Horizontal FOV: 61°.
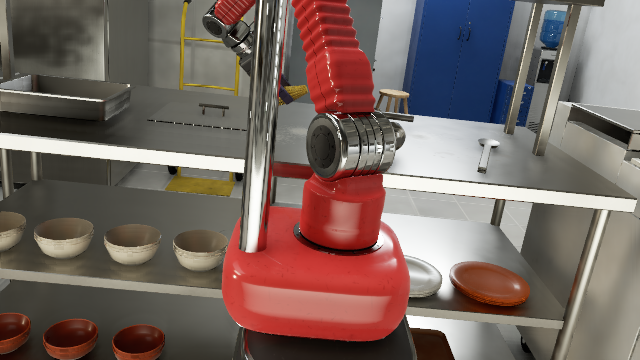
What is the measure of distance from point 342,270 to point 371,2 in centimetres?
332.4

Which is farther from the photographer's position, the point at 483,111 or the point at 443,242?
the point at 483,111

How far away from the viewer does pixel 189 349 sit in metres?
1.706

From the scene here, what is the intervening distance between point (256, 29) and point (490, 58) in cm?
519.8

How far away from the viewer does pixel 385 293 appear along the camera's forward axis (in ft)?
2.973

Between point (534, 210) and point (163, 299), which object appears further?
point (534, 210)

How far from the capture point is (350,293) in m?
0.897

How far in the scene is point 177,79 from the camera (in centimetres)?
380.7

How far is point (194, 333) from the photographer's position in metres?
1.786

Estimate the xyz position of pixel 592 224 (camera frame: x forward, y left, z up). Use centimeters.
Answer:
(141.0, -70.4, -11.5)

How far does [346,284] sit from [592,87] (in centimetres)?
568.1

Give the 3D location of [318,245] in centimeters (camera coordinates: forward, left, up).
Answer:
(99.8, 0.3, -12.0)

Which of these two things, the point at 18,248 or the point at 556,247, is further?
the point at 556,247

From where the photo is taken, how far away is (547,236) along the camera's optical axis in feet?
6.445

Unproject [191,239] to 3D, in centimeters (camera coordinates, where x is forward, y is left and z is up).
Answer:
(159.3, 37.5, -17.4)

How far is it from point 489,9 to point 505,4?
0.162 meters

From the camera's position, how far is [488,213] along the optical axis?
368.5 cm

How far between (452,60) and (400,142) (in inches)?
174.74

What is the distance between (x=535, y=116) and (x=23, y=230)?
17.886 ft

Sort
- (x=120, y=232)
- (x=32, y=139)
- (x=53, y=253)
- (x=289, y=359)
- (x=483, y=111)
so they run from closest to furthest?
(x=289, y=359) < (x=32, y=139) < (x=53, y=253) < (x=120, y=232) < (x=483, y=111)

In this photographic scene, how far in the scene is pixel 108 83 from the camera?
1648mm

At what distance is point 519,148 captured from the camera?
1.707 meters

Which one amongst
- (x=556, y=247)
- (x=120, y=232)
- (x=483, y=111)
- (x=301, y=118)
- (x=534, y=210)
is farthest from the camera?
(x=483, y=111)
